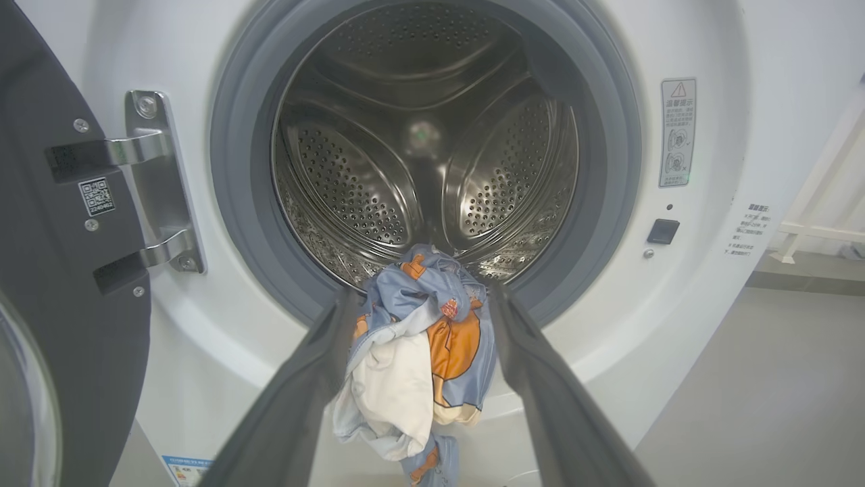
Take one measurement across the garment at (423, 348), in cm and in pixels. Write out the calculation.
True span ≈ 18.9 cm
Edges: (392, 459), (450, 258)
Apparent span = √((450 − 392)² + (459 − 258)²) = 209 px
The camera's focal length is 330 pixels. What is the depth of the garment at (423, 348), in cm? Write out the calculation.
Distance = focal length × true span / apparent span = 330 × 18.9 / 209 = 29.8 cm
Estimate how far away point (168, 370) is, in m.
0.304
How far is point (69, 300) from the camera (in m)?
0.174
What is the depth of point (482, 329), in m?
0.320
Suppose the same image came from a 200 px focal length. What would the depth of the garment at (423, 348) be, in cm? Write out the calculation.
Distance = focal length × true span / apparent span = 200 × 18.9 / 209 = 18.1 cm
